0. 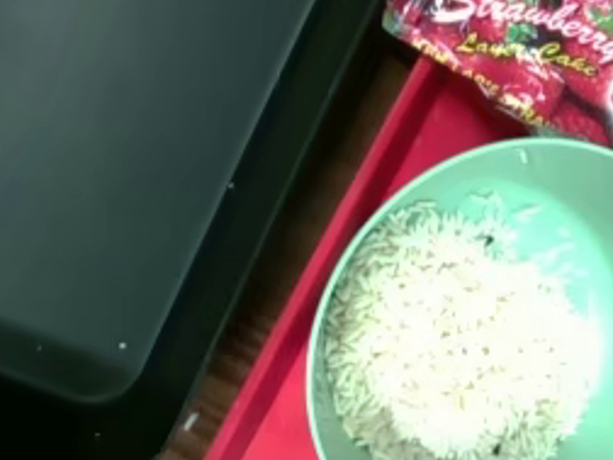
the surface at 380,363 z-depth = 0.223 m
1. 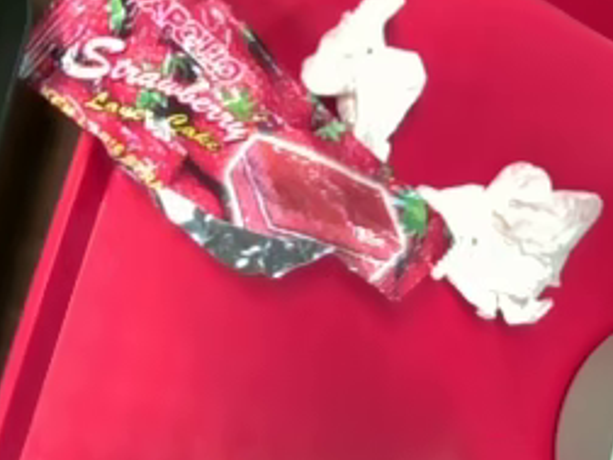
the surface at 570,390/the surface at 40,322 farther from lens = the surface at 570,390
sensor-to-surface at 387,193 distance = 0.240 m
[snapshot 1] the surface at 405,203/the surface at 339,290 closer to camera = the surface at 405,203
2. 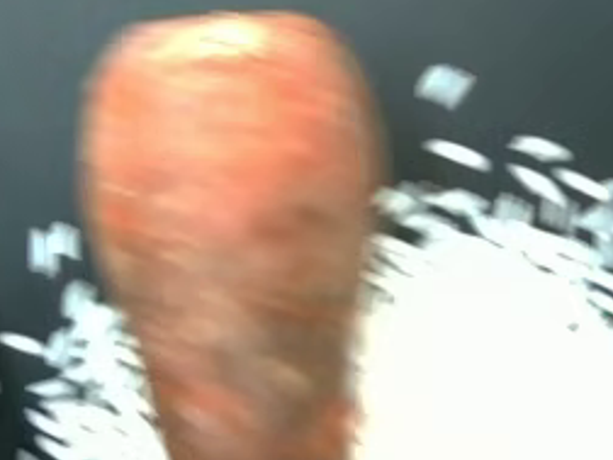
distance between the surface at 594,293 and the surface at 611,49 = 0.041 m
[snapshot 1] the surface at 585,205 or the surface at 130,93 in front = the surface at 130,93
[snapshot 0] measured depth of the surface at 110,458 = 0.204 m
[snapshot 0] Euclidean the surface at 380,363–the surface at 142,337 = 0.069 m
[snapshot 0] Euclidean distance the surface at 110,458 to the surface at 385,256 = 0.093 m
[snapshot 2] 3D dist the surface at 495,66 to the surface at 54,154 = 0.069 m
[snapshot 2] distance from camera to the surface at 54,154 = 0.121 m
